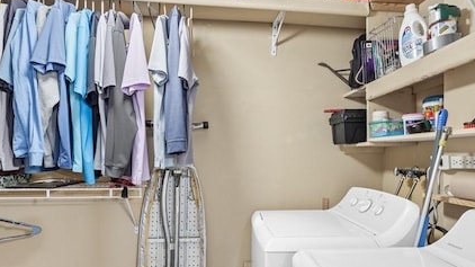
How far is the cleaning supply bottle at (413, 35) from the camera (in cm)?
133.2
